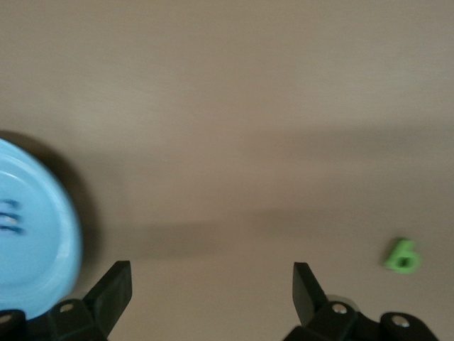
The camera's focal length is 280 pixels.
**Question:** What lateral offset do the fingertips have to make up to be aligned with the blue plate at column 40, row 231?
**Answer:** 0.179 meters left

**Question:** How much reach is still needed along the approach axis to get level with the blue plate at column 40, row 231?
**Answer:** Approximately 0.107 meters

